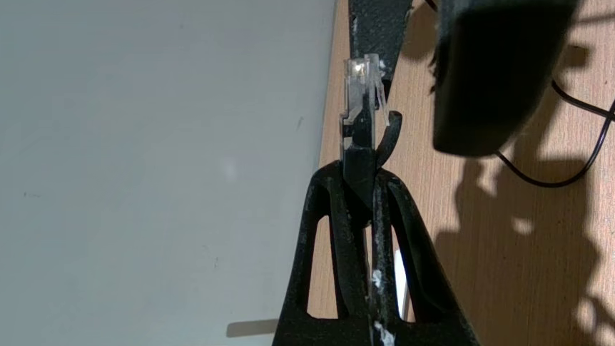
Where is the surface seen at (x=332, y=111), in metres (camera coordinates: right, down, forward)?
(0.028, -0.070, 0.546)

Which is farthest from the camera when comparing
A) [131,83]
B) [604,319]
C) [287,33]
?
[287,33]

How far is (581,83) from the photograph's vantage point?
336 millimetres

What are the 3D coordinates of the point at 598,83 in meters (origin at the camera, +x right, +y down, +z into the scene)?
(0.205, -0.062, 0.328)

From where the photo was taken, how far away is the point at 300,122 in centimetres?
52.9

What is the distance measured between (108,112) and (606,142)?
0.372 metres

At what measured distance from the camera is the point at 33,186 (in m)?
0.343

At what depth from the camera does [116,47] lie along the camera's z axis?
390mm

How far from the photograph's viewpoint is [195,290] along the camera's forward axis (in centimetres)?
43.0

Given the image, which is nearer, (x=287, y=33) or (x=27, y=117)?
(x=27, y=117)

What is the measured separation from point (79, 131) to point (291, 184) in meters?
0.223

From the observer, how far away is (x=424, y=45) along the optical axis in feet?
1.476

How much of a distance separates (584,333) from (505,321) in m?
0.054

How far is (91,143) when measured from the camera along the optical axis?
0.373m

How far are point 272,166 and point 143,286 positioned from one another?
17.8cm

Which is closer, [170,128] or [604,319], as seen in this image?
[604,319]

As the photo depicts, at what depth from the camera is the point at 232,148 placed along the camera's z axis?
0.464 meters

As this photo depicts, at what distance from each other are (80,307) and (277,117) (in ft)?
0.861

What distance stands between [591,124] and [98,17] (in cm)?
38.0

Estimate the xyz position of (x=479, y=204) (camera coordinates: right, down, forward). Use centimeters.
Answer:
(13.9, 2.6, 37.6)

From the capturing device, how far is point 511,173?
36.1 centimetres

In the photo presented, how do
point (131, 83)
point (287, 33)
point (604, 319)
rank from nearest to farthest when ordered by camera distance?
point (604, 319) < point (131, 83) < point (287, 33)
